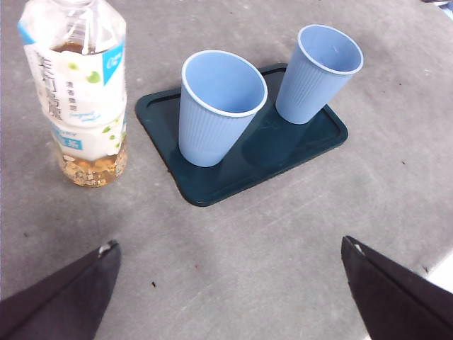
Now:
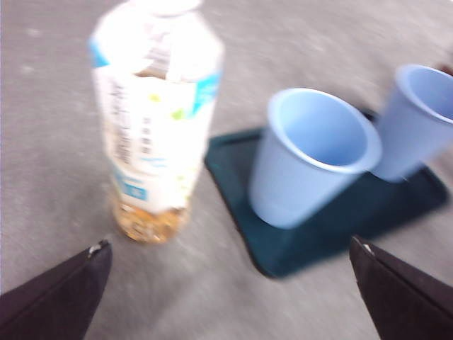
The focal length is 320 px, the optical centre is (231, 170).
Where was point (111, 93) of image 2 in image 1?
[41, 65]
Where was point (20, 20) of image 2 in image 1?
out of view
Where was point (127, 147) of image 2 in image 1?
[58, 106]
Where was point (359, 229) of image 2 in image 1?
[270, 164]
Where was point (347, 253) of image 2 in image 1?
[259, 183]
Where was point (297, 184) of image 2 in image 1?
[207, 129]
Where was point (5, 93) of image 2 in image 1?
out of view
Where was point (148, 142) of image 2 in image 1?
[73, 101]
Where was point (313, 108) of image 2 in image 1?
[220, 66]
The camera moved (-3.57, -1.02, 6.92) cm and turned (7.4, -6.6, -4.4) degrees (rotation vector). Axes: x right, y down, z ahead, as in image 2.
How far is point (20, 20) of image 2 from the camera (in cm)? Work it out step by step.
Same point in image 1: out of view, so can't triangulate
Estimated depth ≈ 40.6 cm
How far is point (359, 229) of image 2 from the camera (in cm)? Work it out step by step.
Same point in image 1: (270, 164)
Lens distortion: small
With the camera's turn undone = (270, 164) rotated by (-7.4, 6.6, 4.4) degrees = (307, 210)
Shift in x = 307 − 359 = -52 px
Pixels from centre = 307 − 231 = 76 px
Depth = (focal length × move right − pixels from centre × move ahead) / shift = (320 × (-3.57) − 76 × 6.92) / (-52) = (-1142.4 − 525.92) / (-52) = -1668.32 / (-52) = 32.1 cm
